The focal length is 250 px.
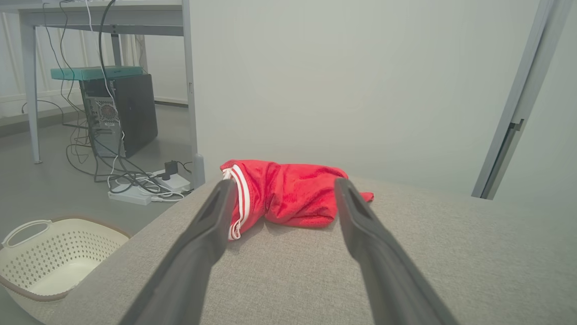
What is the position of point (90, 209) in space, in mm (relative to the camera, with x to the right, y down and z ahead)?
(-832, 200, 1045)

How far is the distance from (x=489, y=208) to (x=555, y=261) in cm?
14.9

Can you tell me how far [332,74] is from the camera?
76.4cm

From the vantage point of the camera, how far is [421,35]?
66.6 cm

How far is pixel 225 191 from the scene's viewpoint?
0.097 m

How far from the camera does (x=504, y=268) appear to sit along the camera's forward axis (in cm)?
30.4

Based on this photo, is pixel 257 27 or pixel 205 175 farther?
pixel 205 175

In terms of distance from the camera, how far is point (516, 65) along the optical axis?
0.630 m

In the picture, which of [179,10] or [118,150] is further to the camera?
[118,150]

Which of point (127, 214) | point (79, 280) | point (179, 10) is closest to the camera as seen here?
point (79, 280)

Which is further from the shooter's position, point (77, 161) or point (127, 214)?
point (77, 161)

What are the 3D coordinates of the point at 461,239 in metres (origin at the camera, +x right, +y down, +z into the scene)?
(0.243, 0.108, 0.354)

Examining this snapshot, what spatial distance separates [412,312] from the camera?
0.055 meters

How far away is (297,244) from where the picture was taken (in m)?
0.333

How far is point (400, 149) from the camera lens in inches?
31.09

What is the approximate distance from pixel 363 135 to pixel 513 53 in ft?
1.446

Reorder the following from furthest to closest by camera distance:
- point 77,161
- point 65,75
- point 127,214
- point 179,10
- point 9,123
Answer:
1. point 9,123
2. point 77,161
3. point 65,75
4. point 127,214
5. point 179,10

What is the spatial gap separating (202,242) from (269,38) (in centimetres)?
80.8

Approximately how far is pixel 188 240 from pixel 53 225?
90.0 centimetres

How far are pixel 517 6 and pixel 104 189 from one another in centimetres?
166.5

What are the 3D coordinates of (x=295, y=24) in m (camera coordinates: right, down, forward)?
(0.021, -0.415, 0.738)

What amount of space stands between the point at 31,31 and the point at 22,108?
4.386ft

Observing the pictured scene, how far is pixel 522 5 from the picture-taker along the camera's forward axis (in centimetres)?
57.9
